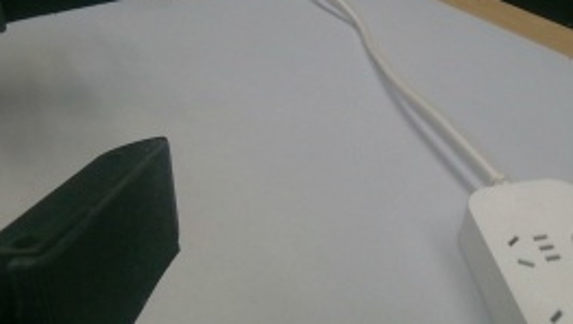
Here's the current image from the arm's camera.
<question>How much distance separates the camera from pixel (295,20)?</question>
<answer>0.503 m</answer>
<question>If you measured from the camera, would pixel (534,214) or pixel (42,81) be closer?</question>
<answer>pixel (534,214)</answer>
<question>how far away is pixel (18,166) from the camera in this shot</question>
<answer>0.350 m</answer>
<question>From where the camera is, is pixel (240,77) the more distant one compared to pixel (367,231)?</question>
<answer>yes</answer>
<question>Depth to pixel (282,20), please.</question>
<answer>0.504 m</answer>
